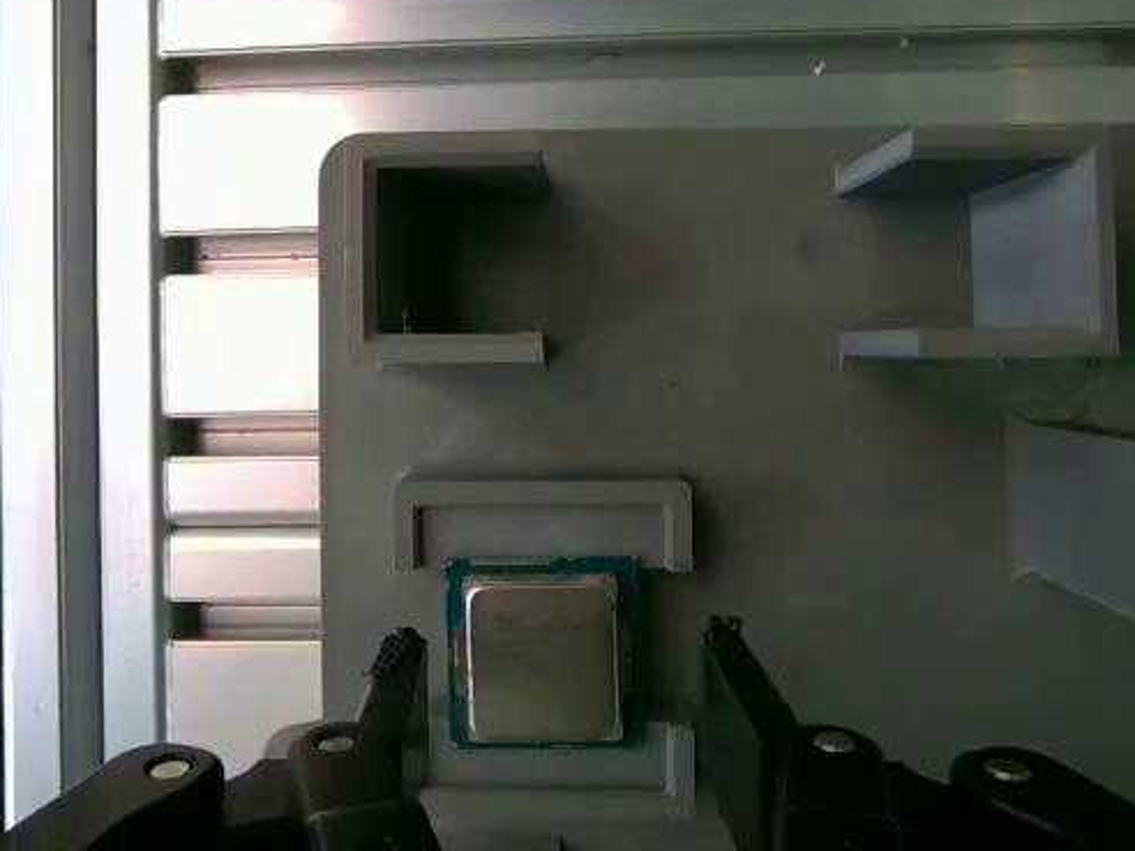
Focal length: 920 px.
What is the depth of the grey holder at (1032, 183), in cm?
15.5
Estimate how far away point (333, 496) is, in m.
0.190
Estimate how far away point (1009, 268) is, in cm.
17.2
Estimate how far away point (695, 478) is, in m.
0.188
